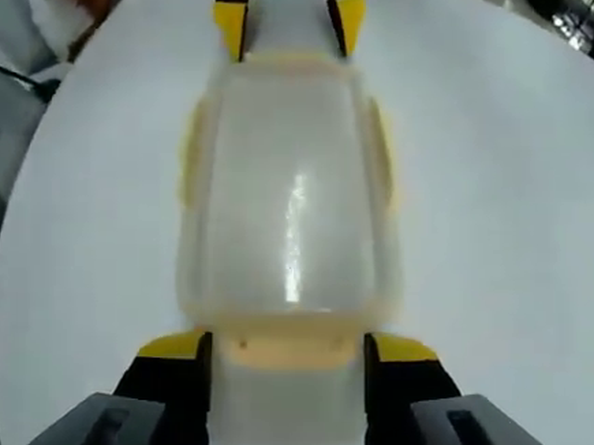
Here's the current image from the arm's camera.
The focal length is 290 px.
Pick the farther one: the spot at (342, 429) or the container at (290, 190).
container at (290, 190)
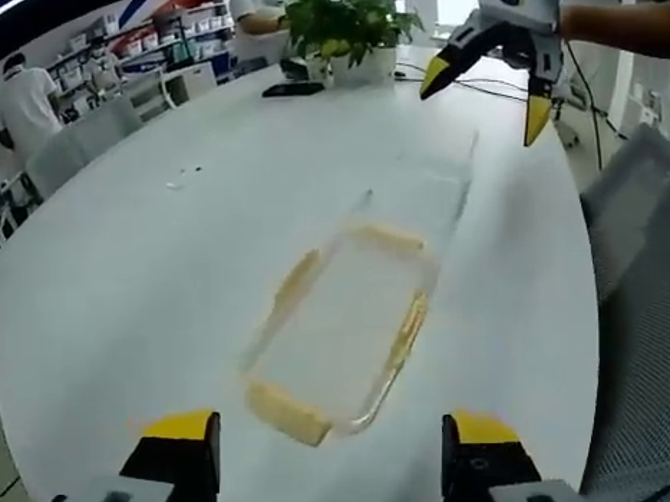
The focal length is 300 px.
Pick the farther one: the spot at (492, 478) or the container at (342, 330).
container at (342, 330)
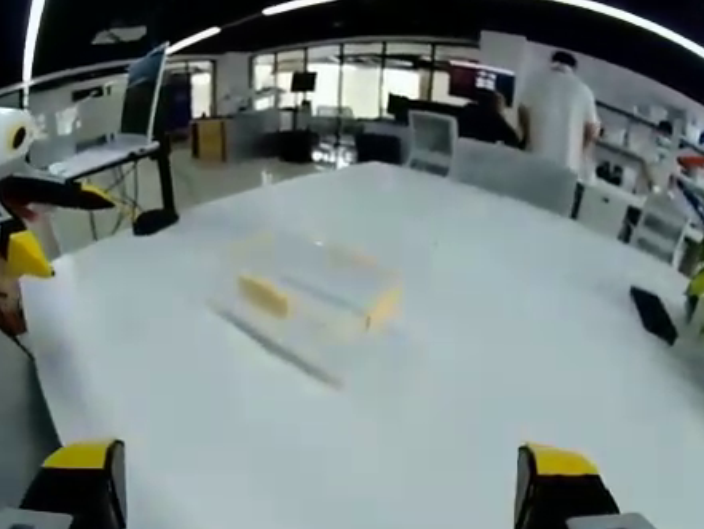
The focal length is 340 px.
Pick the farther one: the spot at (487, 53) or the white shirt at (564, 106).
spot at (487, 53)
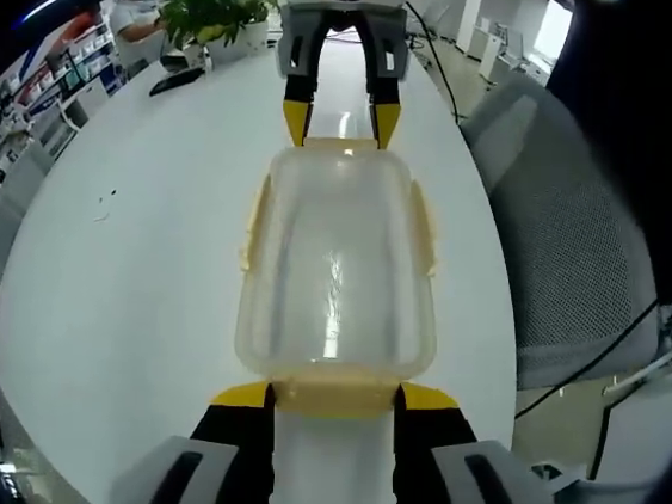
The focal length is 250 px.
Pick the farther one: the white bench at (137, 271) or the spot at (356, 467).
white bench at (137, 271)
